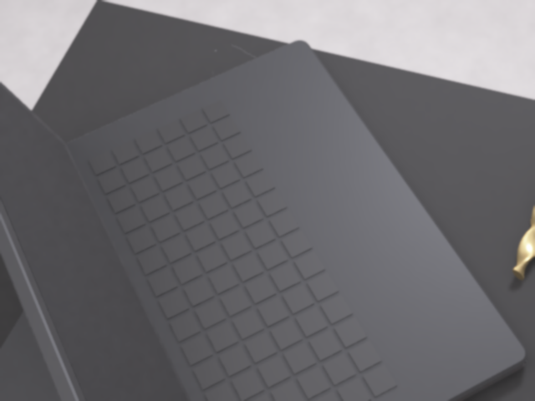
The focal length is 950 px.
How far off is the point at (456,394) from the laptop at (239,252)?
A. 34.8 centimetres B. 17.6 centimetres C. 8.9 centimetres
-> B
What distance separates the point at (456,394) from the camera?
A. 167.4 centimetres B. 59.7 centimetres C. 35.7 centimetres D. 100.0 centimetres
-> B
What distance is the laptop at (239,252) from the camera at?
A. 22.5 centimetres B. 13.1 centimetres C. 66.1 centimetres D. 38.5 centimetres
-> C
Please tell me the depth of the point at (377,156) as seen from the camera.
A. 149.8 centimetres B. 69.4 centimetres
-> B
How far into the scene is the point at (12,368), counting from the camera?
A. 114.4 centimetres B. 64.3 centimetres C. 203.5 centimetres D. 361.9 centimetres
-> B
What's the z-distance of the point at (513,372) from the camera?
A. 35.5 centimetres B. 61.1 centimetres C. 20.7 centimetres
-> B
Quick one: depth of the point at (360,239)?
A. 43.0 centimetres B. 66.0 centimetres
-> B
